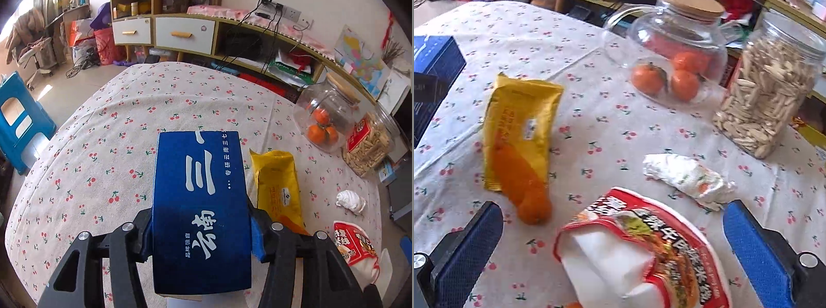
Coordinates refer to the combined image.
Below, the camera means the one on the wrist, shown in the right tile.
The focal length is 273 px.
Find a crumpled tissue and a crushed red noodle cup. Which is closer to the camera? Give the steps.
Crumpled tissue: at (685, 176), depth ~ 23.0 cm
Crushed red noodle cup: at (659, 273), depth ~ 12.7 cm
Compare the depths: 12.7 < 23.0
Answer: crushed red noodle cup
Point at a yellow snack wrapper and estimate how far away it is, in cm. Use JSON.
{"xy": [522, 127], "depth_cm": 25.8}
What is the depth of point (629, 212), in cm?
17.4
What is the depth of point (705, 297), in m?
0.139
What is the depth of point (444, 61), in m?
0.207
